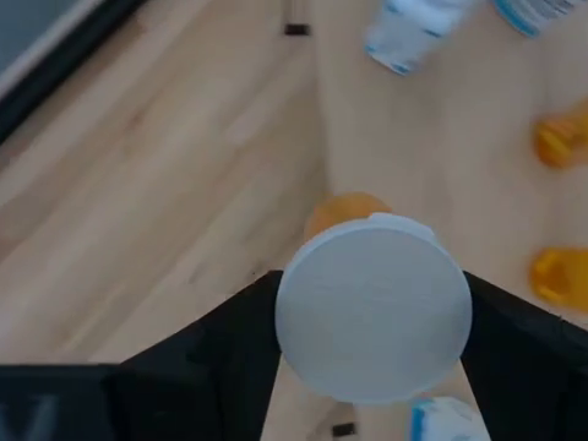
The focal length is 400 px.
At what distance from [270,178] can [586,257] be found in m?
0.268

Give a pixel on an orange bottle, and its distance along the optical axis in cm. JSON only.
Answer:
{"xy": [373, 306], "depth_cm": 8.8}

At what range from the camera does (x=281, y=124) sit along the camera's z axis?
0.391m

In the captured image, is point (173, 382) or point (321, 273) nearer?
point (173, 382)

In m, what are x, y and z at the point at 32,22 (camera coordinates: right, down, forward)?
(-0.231, -0.176, 0.378)

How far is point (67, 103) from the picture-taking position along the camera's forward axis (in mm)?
380

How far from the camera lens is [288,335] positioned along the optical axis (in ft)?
0.299

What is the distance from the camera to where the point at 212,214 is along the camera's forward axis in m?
0.385

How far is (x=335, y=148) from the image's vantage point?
24.4 centimetres

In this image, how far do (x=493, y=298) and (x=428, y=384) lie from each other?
0.025 m

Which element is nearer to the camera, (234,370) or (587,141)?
(234,370)

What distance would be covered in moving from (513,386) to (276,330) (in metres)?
0.051

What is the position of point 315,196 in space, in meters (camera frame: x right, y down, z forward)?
(0.022, -0.023, 0.391)

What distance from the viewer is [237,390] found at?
0.228ft

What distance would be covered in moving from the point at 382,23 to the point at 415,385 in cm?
18.8

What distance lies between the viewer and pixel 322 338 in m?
0.090

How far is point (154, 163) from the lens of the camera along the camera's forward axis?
1.257 ft

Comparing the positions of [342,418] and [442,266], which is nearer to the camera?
[442,266]
